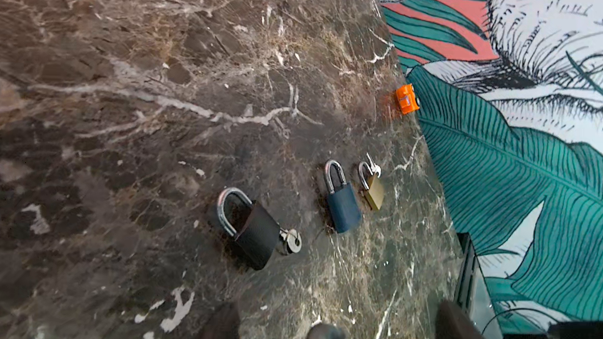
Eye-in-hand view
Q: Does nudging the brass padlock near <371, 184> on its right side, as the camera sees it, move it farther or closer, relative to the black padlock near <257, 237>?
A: Closer
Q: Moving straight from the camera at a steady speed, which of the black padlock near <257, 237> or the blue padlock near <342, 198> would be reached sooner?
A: The black padlock
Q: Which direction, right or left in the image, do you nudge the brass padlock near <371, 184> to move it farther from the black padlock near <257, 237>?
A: Right
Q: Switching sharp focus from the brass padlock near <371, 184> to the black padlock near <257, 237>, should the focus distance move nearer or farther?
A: Nearer
